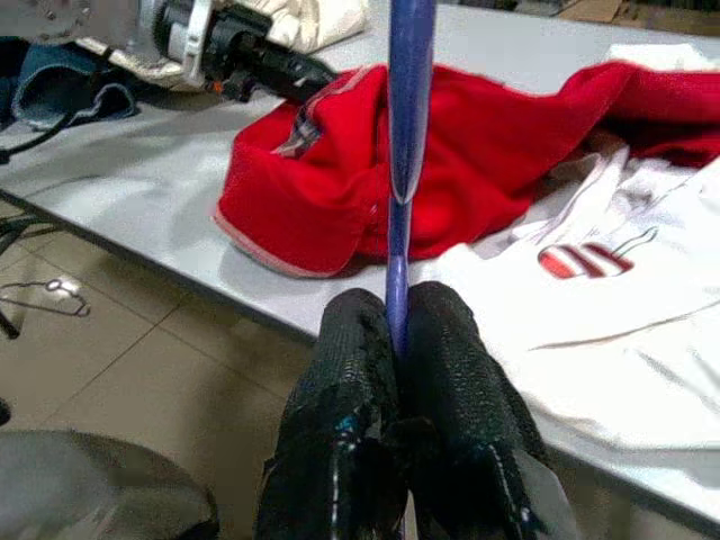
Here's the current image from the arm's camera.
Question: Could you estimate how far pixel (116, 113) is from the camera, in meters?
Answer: Around 0.462 m.

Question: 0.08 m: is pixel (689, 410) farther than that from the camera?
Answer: Yes.

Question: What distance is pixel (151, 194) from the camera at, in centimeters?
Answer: 36.0 cm.

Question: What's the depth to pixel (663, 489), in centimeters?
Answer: About 18.5 cm.

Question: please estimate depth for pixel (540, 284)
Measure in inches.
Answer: 9.5 in, roughly.

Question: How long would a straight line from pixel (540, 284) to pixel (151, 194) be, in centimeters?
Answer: Around 29.6 cm, point to point.

